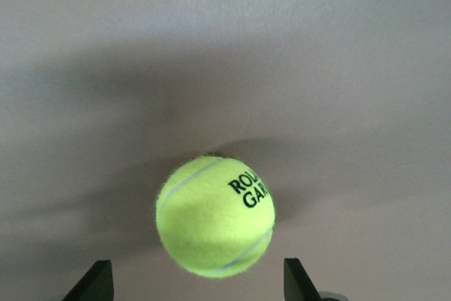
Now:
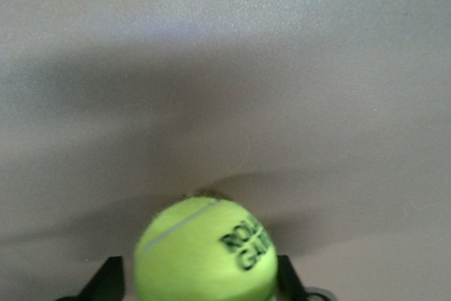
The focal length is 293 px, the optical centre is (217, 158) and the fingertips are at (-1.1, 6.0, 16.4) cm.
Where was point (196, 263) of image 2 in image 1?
[210, 201]
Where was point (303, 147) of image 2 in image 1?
[296, 119]
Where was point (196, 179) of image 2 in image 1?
[202, 146]
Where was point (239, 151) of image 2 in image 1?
[239, 120]
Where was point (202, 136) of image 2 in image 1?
[205, 111]
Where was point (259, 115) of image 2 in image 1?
[257, 92]
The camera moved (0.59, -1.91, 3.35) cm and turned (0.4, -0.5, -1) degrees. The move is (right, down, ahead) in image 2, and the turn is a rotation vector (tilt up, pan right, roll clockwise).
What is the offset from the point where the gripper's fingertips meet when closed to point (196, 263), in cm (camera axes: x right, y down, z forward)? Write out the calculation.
Same point in image 1: (210, 201)
Lens distortion: small
With the camera's turn undone = (210, 201) rotated by (-0.4, 0.5, 1) degrees = (212, 203)
Parallax in y = 203 - 263 = -60 px
Pixels from centre = 203 - 158 = 45 px
Depth = (focal length * move down - pixels from centre * move ahead) / parallax = (293 * (-1.91) - 45 * 3.35) / (-60) = (-559.63 - 150.75) / (-60) = -710.38 / (-60) = 11.8 cm
Right of the camera = (x - centre x) * depth / focal length = (196 - 217) * 11.8 / 293 = -0.8 cm
Down from the camera = (y - centre y) * depth / focal length = (263 - 158) * 11.8 / 293 = 4.2 cm
Offset = (right, down, depth) - fingertips = (-0.8, 4.2, 11.8) - (-1.1, 6.0, 16.4) = (0.3, -1.8, -4.6) cm
Between the fingers? no
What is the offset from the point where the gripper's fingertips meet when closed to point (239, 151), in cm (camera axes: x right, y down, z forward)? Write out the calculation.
Same point in image 1: (239, 120)
Lens distortion: small
With the camera's turn undone = (239, 120) rotated by (-0.4, 0.5, 1) degrees = (242, 122)
Parallax in y = 122 - 151 = -29 px
Pixels from centre = 122 - 158 = -36 px
Depth = (focal length * move down - pixels from centre * move ahead) / parallax = (293 * (-1.91) - (-36) * 3.35) / (-29) = (-559.63 - (-120.6)) / (-29) = -439.03 / (-29) = 15.1 cm
Right of the camera = (x - centre x) * depth / focal length = (239 - 217) * 15.1 / 293 = 1.1 cm
Down from the camera = (y - centre y) * depth / focal length = (151 - 158) * 15.1 / 293 = -0.4 cm
Offset = (right, down, depth) - fingertips = (1.1, -0.4, 15.1) - (-1.1, 6.0, 16.4) = (2.2, -6.4, -1.3) cm
Between the fingers? no
